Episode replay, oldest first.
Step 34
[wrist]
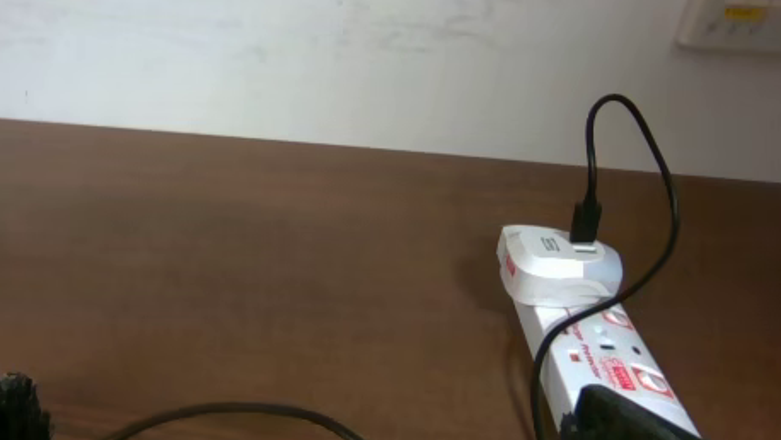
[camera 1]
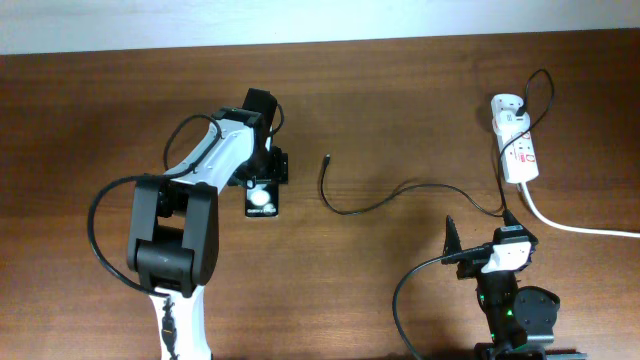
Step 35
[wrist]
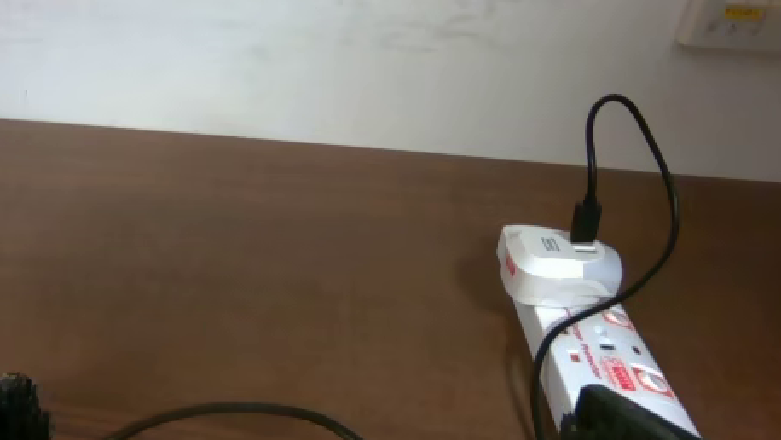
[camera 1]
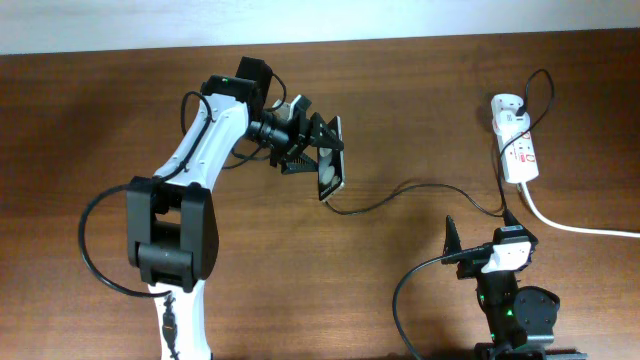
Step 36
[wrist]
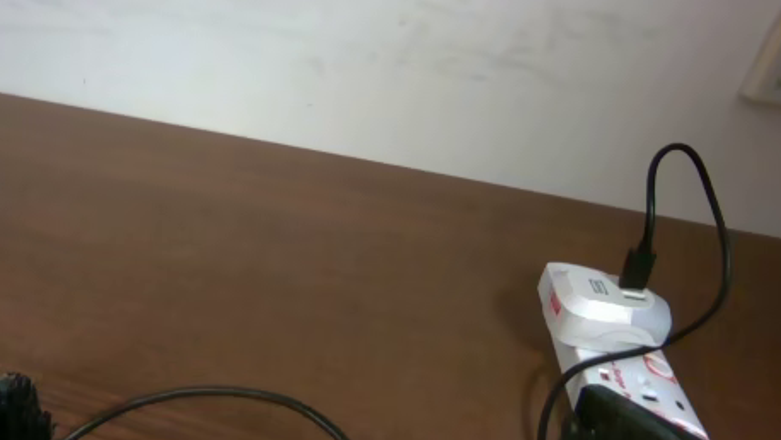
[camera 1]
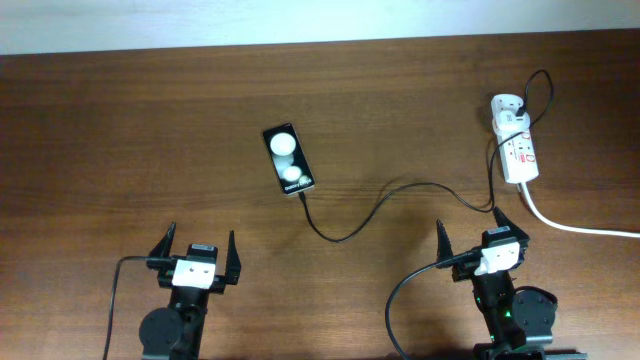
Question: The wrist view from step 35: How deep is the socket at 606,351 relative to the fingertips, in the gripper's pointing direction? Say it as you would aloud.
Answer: eighteen centimetres

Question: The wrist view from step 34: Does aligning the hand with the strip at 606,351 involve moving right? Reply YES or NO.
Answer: YES

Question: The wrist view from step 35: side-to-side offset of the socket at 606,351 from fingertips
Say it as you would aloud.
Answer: right by seventeen centimetres

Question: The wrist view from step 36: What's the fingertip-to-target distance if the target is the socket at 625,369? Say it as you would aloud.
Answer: thirty-one centimetres

